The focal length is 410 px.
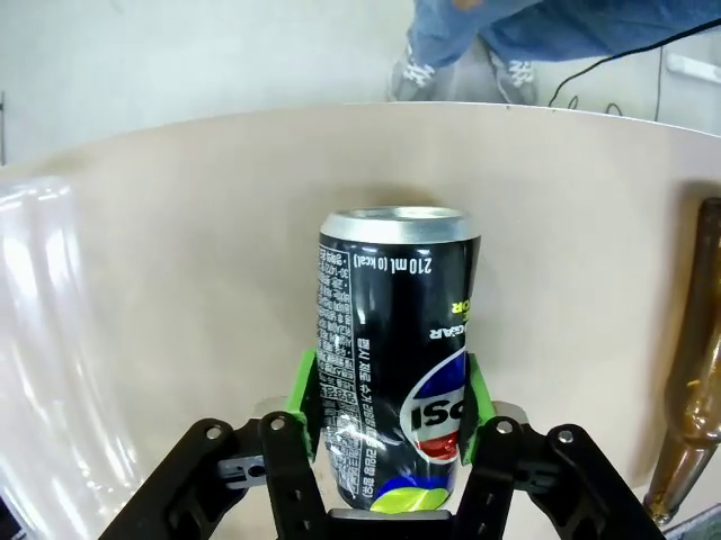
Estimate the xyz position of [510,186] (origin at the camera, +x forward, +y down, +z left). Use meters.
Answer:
(0.152, -0.036, -0.060)

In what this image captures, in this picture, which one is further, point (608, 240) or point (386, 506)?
point (608, 240)

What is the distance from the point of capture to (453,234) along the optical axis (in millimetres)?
113

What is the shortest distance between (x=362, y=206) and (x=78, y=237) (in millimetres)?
135

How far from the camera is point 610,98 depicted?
2.706 feet

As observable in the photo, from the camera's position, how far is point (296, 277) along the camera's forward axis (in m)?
0.17

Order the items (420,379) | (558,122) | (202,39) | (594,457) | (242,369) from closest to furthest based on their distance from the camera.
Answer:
1. (594,457)
2. (420,379)
3. (558,122)
4. (242,369)
5. (202,39)

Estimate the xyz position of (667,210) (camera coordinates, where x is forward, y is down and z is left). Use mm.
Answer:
(152, -31, -144)

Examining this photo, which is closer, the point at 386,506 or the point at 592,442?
the point at 592,442

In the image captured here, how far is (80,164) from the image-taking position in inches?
5.95

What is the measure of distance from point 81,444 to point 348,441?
0.19 metres

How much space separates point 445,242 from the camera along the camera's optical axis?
0.11m

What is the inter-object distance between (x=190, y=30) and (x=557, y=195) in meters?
1.04

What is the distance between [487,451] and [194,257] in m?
0.13

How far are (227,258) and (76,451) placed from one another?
0.595 ft

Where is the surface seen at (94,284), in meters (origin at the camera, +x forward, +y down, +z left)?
(0.167, 0.004, 0.128)

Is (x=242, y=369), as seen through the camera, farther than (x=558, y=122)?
Yes

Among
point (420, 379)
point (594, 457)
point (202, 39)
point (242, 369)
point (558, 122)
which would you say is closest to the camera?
point (594, 457)

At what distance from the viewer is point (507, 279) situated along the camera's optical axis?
163 mm

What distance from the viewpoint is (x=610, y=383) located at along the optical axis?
0.583 ft

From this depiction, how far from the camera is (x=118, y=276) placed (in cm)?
16.6

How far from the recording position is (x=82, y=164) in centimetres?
15.1

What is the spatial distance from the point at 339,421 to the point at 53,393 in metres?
0.19
